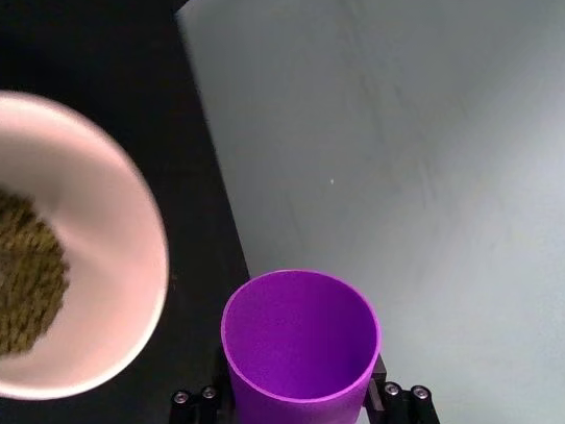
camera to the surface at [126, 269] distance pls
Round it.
About 23 centimetres.
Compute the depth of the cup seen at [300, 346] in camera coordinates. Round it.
16 centimetres, roughly.
